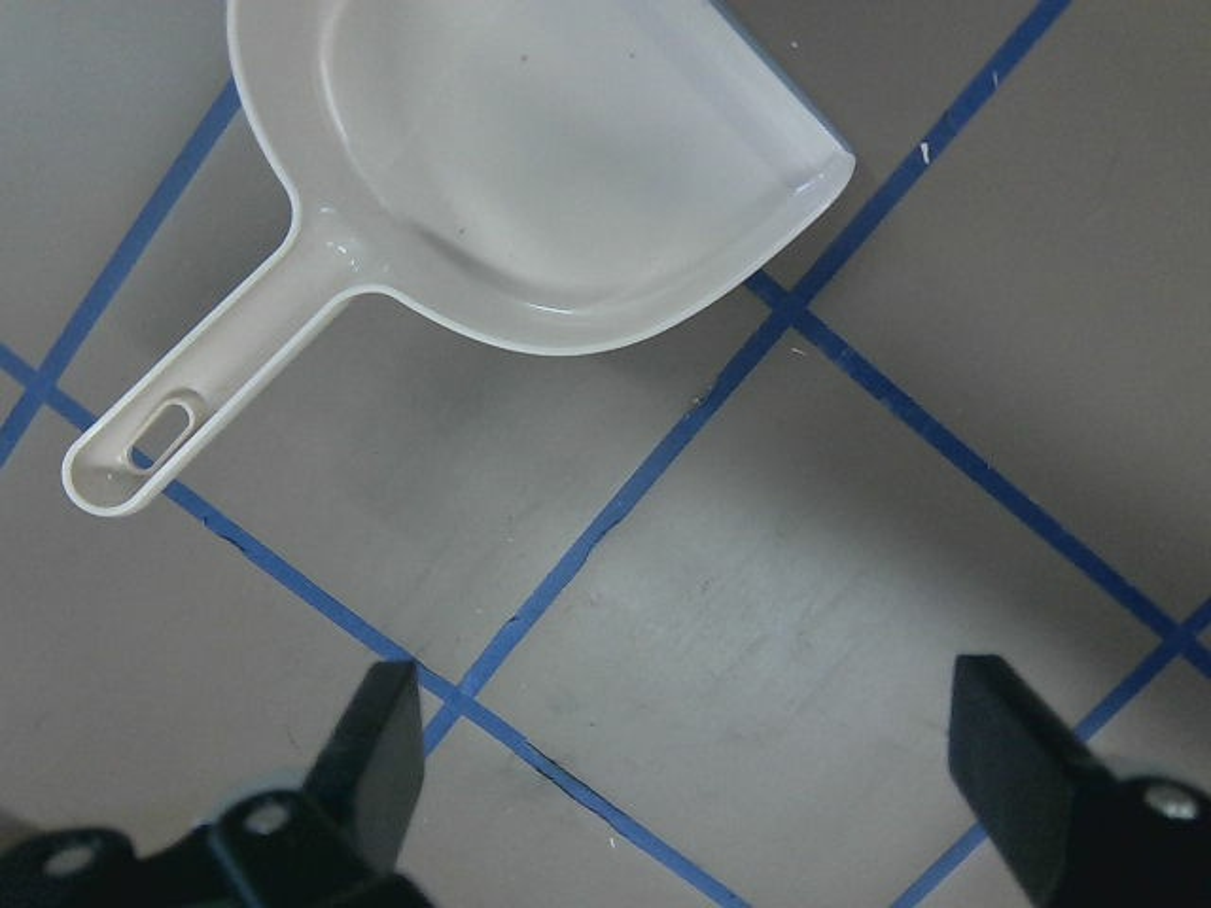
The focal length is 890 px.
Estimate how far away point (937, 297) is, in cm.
37.2
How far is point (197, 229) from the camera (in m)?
0.379
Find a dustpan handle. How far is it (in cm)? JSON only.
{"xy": [258, 330], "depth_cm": 32.0}
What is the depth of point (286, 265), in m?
0.316
